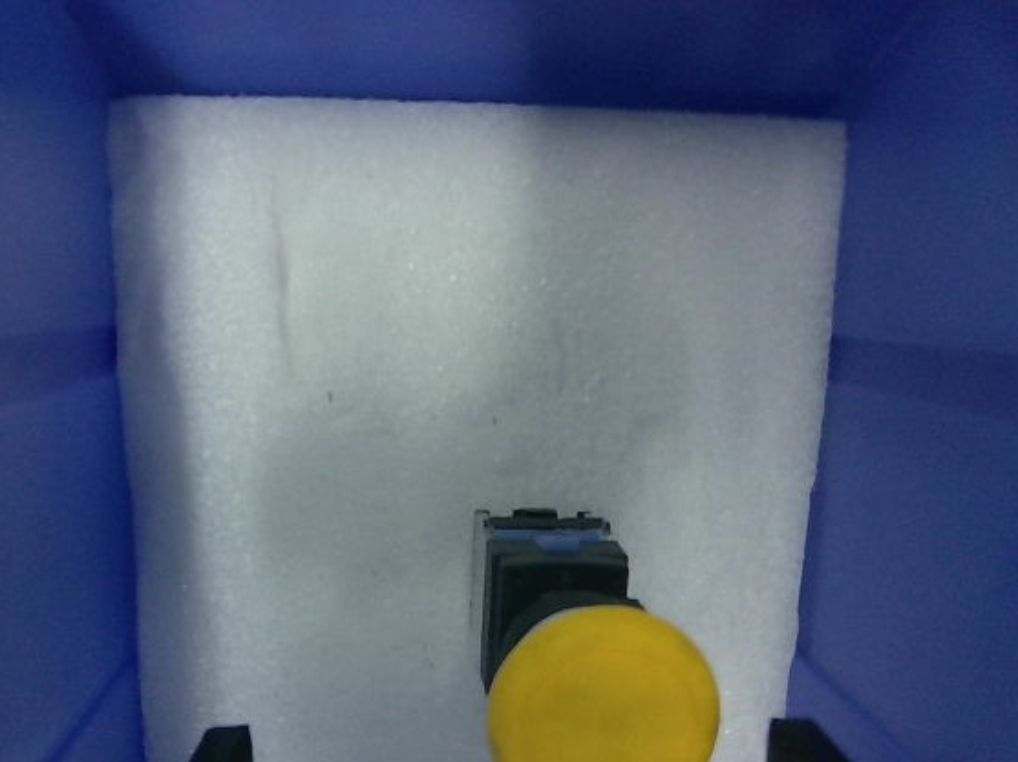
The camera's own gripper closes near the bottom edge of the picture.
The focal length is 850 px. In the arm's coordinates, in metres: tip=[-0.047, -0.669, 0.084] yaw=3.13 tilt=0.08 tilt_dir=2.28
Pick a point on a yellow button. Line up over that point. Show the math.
Yellow button: pixel (605, 693)
Spot straight below the gripper: (503, 744)
Offset right in the image ≈ 0.013 m
Offset up in the image ≈ 0.021 m
Image right, in the arm's axes = (cos(yaw), sin(yaw)) = (cos(3.13), sin(3.13)) = (-1.000, 0.012)
Image up, in the arm's axes = (-sin(yaw), cos(yaw)) = (-0.012, -1.000)
Move = offset right · image right + offset up · image up = 0.013 · (-1.000, 0.012) + 0.021 · (-0.012, -1.000) = (-0.013, -0.021) m
Goal = tip + move = (-0.047, -0.669) + (-0.013, -0.021) = (-0.060, -0.690) m
Distance to move = √((-0.013)² + (-0.021)²) = 0.025 m
Already lined up (within 0.02 m)? 0.025 ≥ 0.02, so no
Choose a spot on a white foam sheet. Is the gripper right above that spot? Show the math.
White foam sheet: pixel (406, 318)
Spot straight below the gripper: (503, 744)
Offset right in the image ≈ -0.016 m
Offset up in the image ≈ 0.079 m
Image right, in the arm's axes = (cos(yaw), sin(yaw)) = (cos(3.13), sin(3.13)) = (-1.000, 0.012)
Image up, in the arm's axes = (-sin(yaw), cos(yaw)) = (-0.012, -1.000)
Move = offset right · image right + offset up · image up = -0.016 · (-1.000, 0.012) + 0.079 · (-0.012, -1.000) = (0.015, -0.079) m
Goal = tip + move = (-0.047, -0.669) + (0.015, -0.079) = (-0.032, -0.748) m
Distance to move = √(0.015² + (-0.079)²) = 0.080 m
Lined up (within 0.02 m)? 0.080 ≥ 0.02, so no
